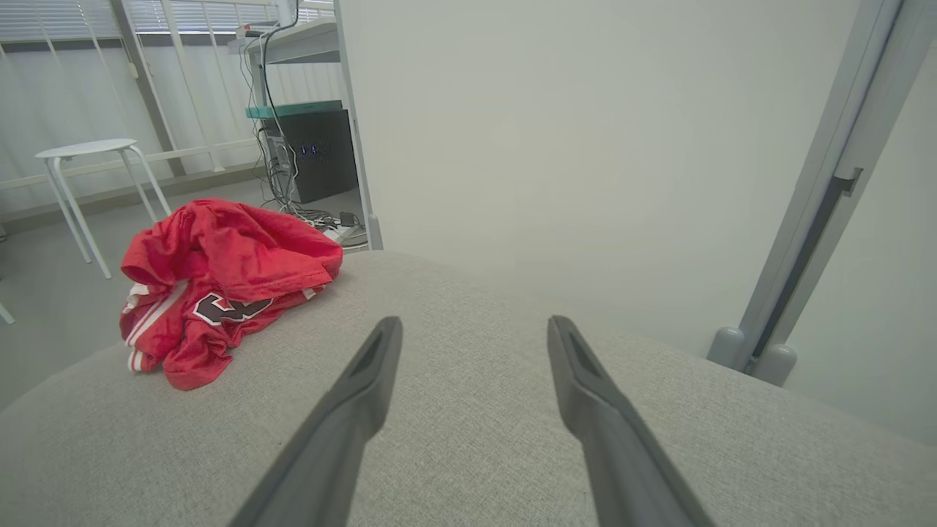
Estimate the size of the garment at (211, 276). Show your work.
Actual span: about 19.8 cm
Endpoints: (129, 345), (286, 215)
Span in pixels = sqrt((286 - 129)^2 + (345 - 215)^2) = 204 px
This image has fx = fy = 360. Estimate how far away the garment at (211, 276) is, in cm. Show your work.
Distance from the camera = focal length * actual span / span in pixels = 360 * 19.8 / 204 = 34.9 cm
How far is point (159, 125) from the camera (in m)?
2.28
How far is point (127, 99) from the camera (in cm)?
217.8
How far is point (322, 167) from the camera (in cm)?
210.4
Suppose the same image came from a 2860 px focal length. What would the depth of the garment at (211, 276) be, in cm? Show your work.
Distance from the camera = focal length * actual span / span in pixels = 2860 * 19.8 / 204 = 277.6 cm
